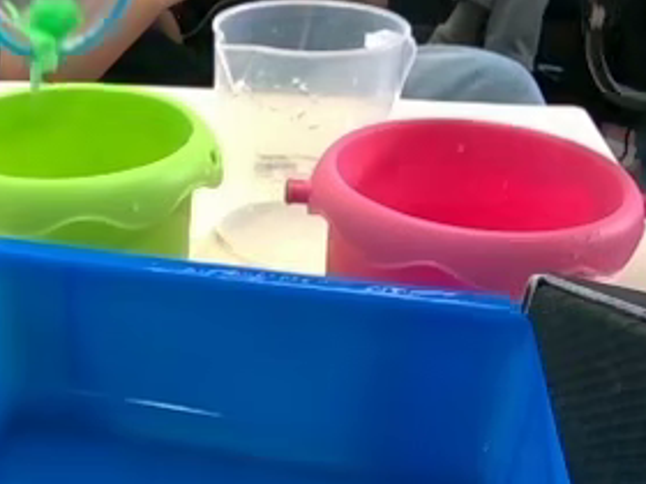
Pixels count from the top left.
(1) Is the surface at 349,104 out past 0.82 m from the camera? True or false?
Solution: False.
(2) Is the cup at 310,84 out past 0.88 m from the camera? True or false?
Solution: False.
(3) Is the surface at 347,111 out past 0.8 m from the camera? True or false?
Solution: False.
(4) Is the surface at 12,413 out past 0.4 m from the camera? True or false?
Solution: False.
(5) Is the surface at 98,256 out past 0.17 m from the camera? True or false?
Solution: True.
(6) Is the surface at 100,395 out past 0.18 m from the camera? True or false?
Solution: True.
